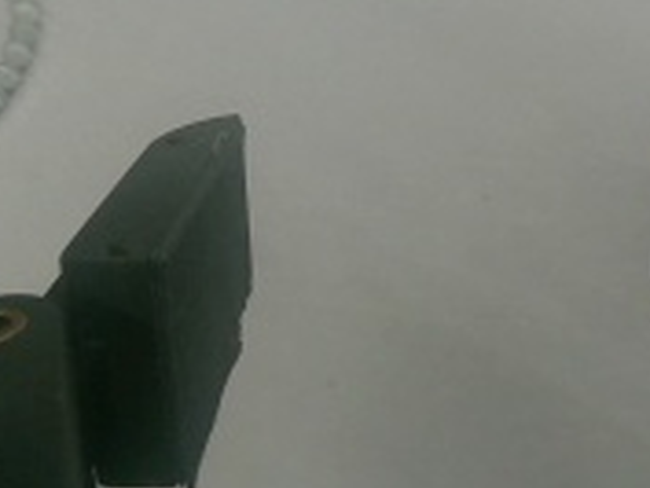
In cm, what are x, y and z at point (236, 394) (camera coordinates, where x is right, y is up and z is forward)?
(-1.5, -2.7, 14.9)

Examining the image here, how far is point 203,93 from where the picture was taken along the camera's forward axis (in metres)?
0.18

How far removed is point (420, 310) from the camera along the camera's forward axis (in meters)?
0.15

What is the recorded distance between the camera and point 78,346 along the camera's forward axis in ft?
0.25

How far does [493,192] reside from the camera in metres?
0.16

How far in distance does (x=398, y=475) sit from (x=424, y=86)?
83 mm

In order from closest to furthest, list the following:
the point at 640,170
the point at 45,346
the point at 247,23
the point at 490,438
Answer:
the point at 45,346 → the point at 490,438 → the point at 640,170 → the point at 247,23

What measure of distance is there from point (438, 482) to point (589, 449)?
0.03 meters

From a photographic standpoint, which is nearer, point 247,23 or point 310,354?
point 310,354

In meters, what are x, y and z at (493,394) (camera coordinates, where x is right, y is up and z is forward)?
(0.031, -0.027, 0.147)

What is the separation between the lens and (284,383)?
5.88 inches

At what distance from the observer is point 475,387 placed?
0.15 metres

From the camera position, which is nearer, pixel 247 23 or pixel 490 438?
pixel 490 438

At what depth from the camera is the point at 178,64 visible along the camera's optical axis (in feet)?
0.59

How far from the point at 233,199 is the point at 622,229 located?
0.10 m

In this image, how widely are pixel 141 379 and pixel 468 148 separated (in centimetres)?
10.8

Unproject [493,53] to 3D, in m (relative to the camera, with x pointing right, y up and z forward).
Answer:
(0.039, 0.044, 0.178)

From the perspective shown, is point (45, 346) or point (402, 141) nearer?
point (45, 346)

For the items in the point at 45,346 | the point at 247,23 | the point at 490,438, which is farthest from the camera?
the point at 247,23

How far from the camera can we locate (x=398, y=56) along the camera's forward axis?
0.588ft

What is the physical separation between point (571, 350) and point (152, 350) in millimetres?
97

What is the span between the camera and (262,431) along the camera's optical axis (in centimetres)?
14.6
